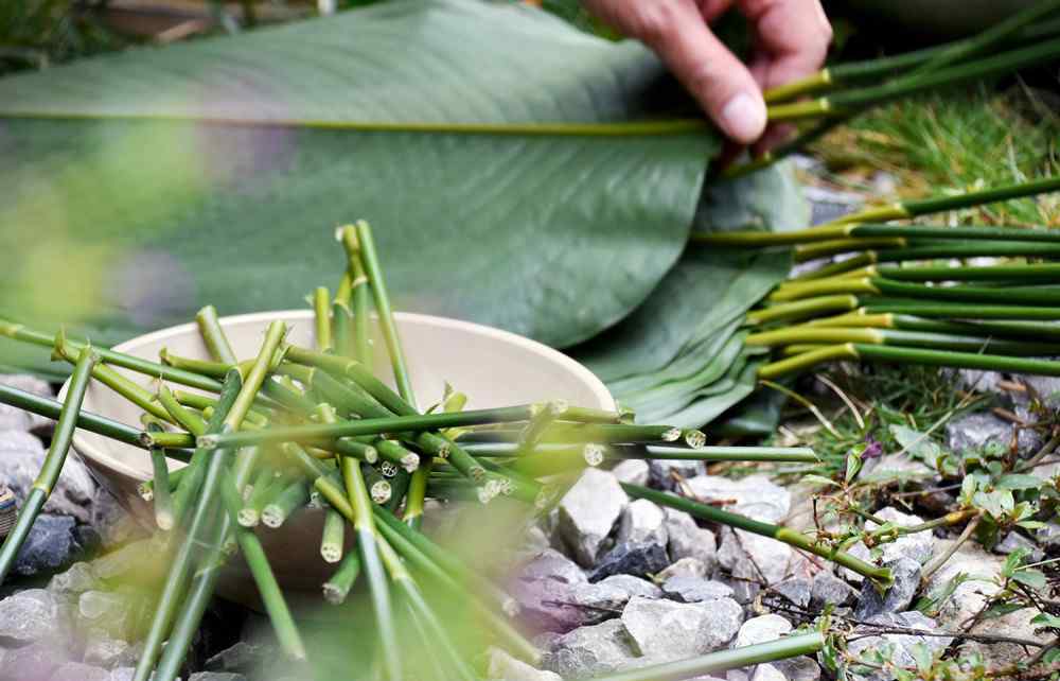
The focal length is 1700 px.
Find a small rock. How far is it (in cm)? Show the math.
Pixel: (681, 626)
Edge pixels: (625, 628), (742, 621)
Apparent span = sqrt((742 - 625)^2 + (628 - 621)^2) = 117 px
Real span: about 4.2 cm
Depth = focal length * real span / apparent span = 1700 * 4.2 / 117 = 61.0 cm
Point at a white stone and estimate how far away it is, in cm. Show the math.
Pixel: (590, 513)
Edge pixels: (578, 561), (603, 471)
Apparent span = sqrt((603 - 578)^2 + (561 - 471)^2) = 93 px
Real span: about 3.9 cm
Depth = focal length * real span / apparent span = 1700 * 3.9 / 93 = 71.3 cm
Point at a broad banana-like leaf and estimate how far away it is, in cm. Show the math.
Pixel: (703, 311)
Edge pixels: (639, 419), (788, 167)
Apparent span = sqrt((788 - 639)^2 + (419 - 167)^2) = 293 px
Real span: about 15.2 cm
Depth = focal length * real span / apparent span = 1700 * 15.2 / 293 = 88.2 cm
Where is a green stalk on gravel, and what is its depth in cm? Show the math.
Pixel: (763, 531)
Edge pixels: (621, 483), (893, 578)
Apparent span = sqrt((893 - 621)^2 + (578 - 483)^2) = 288 px
Real span: about 10.6 cm
Depth = focal length * real span / apparent span = 1700 * 10.6 / 288 = 62.6 cm
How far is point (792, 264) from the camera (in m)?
0.89
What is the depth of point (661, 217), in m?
0.90
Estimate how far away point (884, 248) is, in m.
0.85
